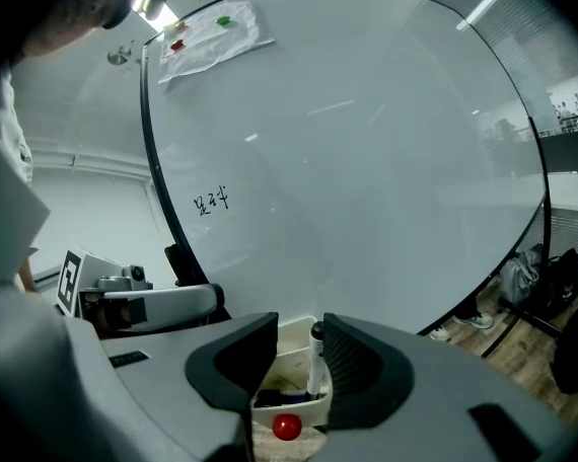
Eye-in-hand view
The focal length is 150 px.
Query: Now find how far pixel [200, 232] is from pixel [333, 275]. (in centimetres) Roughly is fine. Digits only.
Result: 18
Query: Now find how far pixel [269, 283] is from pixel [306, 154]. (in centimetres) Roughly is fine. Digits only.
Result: 17
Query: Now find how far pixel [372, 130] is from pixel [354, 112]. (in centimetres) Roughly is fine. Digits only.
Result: 3
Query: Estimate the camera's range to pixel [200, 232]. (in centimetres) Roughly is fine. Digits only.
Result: 19
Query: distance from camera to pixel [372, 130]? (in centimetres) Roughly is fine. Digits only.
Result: 16
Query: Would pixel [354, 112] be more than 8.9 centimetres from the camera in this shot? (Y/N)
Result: Y.
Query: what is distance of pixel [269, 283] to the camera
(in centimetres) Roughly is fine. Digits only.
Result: 19
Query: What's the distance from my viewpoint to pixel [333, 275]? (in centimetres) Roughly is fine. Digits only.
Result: 18
